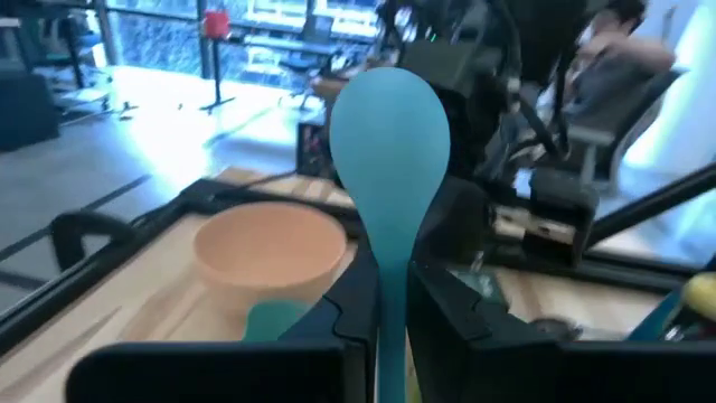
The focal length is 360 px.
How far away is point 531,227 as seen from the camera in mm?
206

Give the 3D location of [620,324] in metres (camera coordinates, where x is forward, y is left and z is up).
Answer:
(0.413, -0.300, -0.137)

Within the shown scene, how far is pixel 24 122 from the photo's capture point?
9.154 ft

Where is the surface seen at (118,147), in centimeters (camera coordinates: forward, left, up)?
(302.9, 204.4, 48.9)

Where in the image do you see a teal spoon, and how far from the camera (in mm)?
[391,116], 98 mm

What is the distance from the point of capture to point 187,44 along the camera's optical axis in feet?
14.580

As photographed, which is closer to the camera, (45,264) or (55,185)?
(45,264)

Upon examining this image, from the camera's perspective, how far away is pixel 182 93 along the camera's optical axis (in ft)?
14.628

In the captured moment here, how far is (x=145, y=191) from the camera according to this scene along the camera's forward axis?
7.860 ft

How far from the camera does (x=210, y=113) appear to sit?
4.155 meters

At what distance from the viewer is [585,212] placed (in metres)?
0.183

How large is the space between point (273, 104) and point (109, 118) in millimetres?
1789

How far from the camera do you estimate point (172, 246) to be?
0.455 m

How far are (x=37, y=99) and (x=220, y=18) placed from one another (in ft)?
6.570

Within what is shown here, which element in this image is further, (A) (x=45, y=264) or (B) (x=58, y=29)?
(B) (x=58, y=29)

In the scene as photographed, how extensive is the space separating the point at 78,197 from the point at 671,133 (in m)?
4.583

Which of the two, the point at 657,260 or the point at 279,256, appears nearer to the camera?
the point at 279,256

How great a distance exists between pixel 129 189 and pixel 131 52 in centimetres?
310.6
